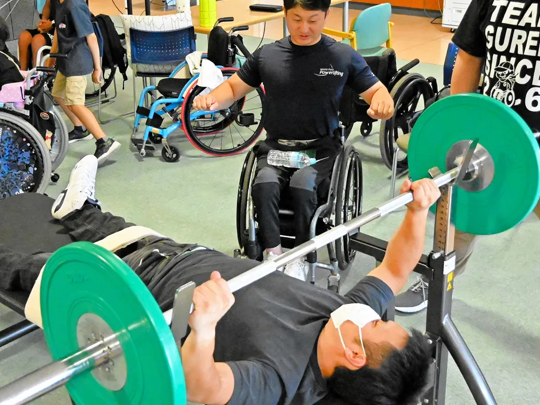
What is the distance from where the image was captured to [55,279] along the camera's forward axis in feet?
3.75

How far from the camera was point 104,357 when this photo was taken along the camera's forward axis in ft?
3.52

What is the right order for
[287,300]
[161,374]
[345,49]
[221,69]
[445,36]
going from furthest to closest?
[445,36] > [221,69] > [345,49] > [287,300] > [161,374]

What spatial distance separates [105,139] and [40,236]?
168cm

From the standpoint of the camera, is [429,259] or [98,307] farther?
[429,259]

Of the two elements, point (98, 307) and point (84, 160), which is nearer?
point (98, 307)

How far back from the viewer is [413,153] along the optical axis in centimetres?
185

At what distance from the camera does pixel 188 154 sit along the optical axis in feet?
13.4

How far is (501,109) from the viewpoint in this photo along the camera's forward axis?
62.3 inches

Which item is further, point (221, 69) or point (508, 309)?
point (221, 69)

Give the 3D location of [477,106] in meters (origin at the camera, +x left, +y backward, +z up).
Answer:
(-0.54, -1.63, 0.25)

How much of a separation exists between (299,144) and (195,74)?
1.51 metres

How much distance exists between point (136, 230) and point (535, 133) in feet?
4.16

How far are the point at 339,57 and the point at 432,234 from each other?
108cm

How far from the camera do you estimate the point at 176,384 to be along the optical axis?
959mm

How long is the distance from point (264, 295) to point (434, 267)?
1.53 feet

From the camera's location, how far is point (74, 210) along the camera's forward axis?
226 centimetres

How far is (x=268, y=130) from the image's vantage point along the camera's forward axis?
8.37ft

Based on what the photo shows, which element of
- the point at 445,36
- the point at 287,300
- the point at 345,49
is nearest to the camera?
the point at 287,300

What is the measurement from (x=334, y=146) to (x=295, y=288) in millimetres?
1039

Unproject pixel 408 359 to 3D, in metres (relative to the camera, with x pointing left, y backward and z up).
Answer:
(-0.30, -1.38, -0.35)

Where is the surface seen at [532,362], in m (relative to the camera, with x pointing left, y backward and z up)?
(-0.92, -2.21, -0.56)

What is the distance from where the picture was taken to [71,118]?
422 centimetres
